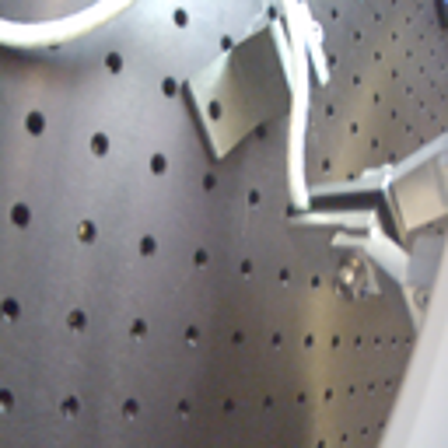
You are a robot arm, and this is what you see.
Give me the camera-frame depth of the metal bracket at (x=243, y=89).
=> 0.159 m
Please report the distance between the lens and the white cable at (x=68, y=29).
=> 0.103 m
